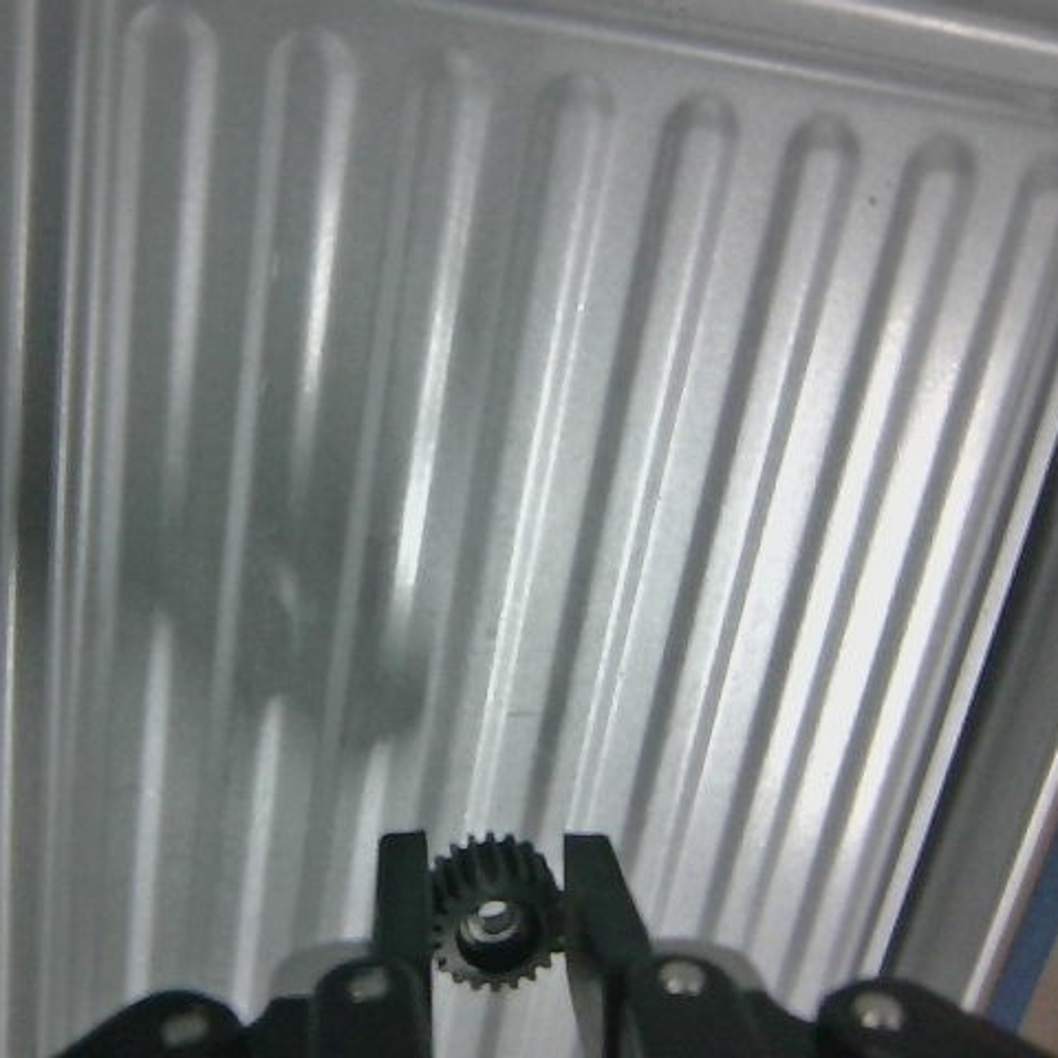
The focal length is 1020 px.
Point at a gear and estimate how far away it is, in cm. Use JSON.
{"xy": [494, 887], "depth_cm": 14.5}
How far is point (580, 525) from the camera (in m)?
0.18
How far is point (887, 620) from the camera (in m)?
0.19
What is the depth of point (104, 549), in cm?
16.9
